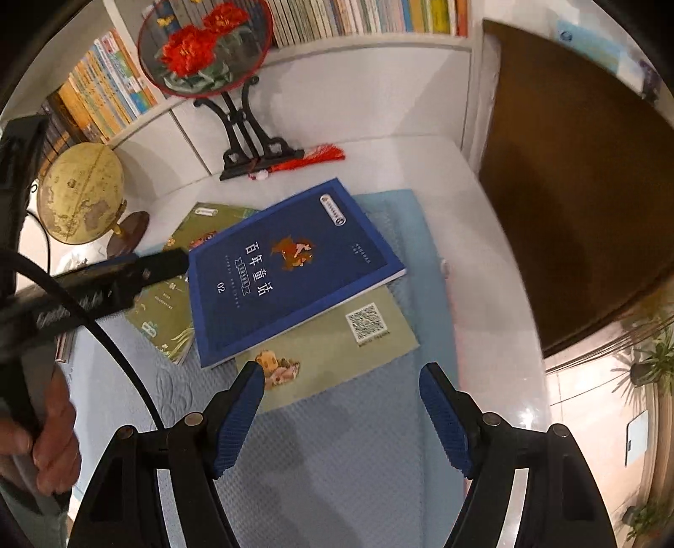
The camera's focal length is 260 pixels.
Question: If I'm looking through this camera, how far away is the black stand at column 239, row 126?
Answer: About 12.4in from the camera.

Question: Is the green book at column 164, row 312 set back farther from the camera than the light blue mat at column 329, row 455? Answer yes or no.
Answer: yes

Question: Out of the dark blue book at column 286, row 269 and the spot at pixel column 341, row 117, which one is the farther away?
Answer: The spot at pixel column 341, row 117 is the farther one.

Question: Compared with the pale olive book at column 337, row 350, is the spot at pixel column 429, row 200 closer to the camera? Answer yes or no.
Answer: no

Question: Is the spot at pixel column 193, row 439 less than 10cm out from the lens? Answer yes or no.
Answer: yes

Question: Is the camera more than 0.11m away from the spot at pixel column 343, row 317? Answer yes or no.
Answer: yes

